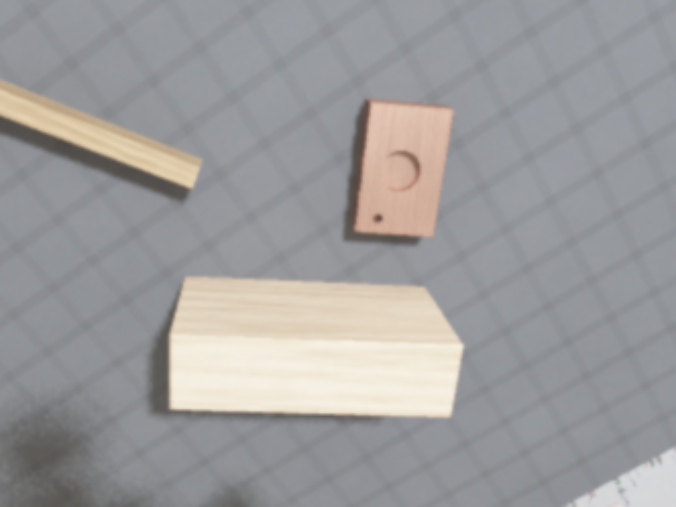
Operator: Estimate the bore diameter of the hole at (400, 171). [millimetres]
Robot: 19 millimeters
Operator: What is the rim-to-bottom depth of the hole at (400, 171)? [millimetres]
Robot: 5 millimeters
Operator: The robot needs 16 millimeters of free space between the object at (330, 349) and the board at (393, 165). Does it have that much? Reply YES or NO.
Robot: YES
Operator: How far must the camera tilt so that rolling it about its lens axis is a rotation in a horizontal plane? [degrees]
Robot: 20°
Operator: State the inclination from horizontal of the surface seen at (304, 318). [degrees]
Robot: 90°
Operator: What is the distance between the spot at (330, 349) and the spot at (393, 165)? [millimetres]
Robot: 96 millimeters
